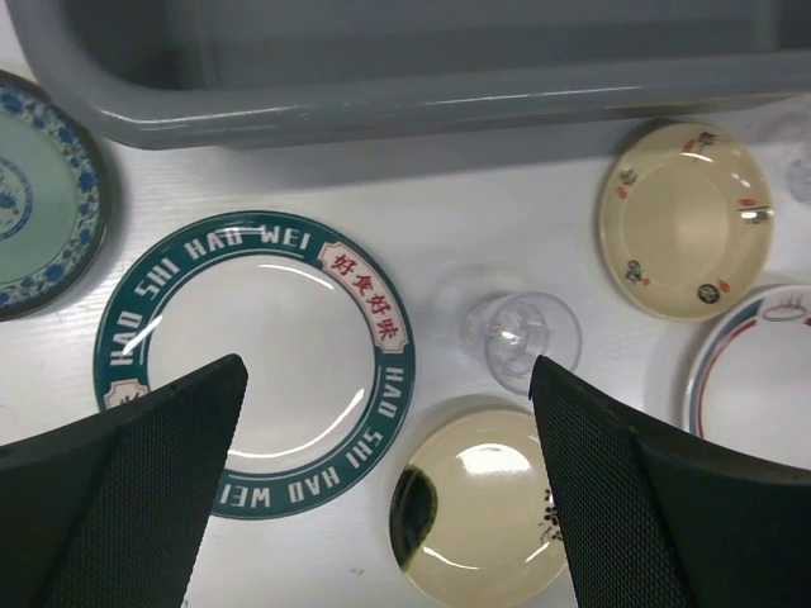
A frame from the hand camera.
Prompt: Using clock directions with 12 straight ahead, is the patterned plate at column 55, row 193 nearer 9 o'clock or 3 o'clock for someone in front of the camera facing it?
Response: 3 o'clock

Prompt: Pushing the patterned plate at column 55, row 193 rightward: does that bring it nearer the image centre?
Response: yes

